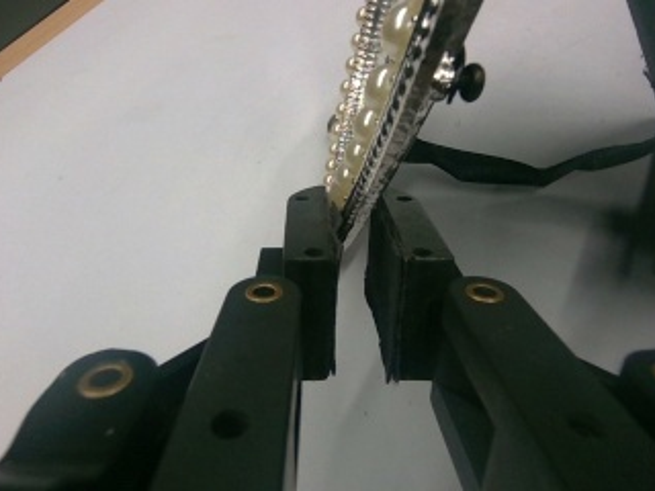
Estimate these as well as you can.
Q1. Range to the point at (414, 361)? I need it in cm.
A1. Looks like 8.9 cm.

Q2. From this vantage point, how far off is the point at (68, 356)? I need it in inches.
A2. Somewhere near 6.0 in.

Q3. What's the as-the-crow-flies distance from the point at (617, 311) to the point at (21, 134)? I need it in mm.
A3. Roughly 286 mm.

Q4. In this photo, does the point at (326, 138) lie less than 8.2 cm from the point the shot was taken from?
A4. Nope

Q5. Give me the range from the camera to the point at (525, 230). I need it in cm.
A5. Depth: 14.4 cm.

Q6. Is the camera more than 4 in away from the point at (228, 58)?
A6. Yep

